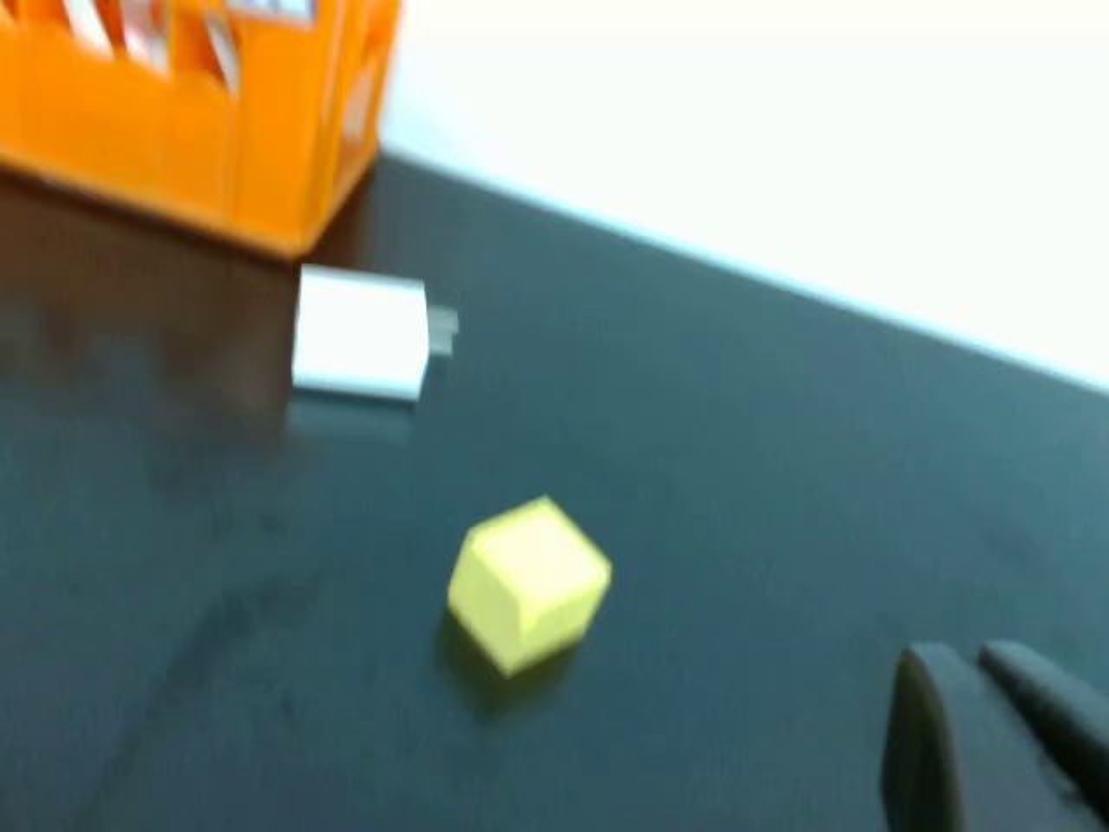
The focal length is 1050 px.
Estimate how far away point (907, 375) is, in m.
0.60
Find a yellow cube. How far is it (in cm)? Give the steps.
Pixel: (529, 579)
Edge pixels: (466, 631), (585, 536)
Size in the image = sqrt((585 - 466)^2 + (631 - 536)^2) = 152 px
Actual size: about 5.4 cm
Depth = focal length * actual size / size in the image = 1050 * 5.4 / 152 = 37.3 cm
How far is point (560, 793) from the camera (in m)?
0.34
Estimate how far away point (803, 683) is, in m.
0.40
